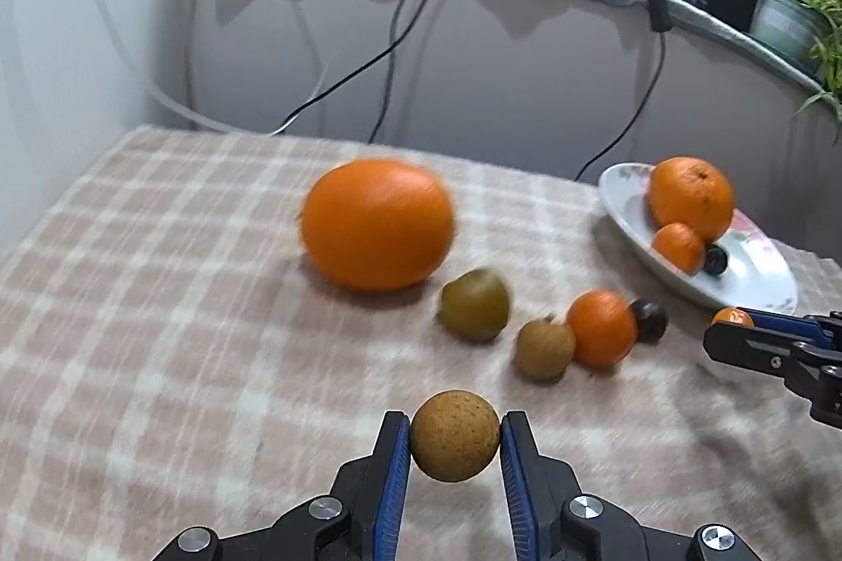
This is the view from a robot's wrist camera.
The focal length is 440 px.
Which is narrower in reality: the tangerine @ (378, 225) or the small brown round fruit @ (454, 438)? small brown round fruit
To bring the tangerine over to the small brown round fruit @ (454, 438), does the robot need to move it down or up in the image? down
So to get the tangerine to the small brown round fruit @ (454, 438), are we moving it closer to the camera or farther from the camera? closer
